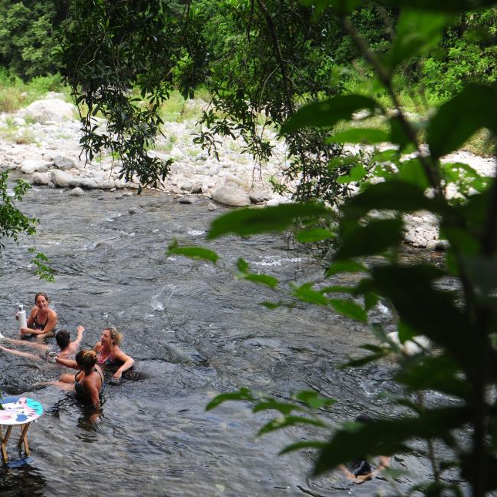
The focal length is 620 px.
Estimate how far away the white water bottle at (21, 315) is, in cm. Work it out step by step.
Endpoints: (19, 304), (23, 329)
Real size ≈ 35.7 cm
Size in pixels = √((23 - 19)² + (329 - 304)²) = 25 px
Distance from the camera = focal length × real size / size in pixels = 620 × 35.7 / 25 = 885.4 cm
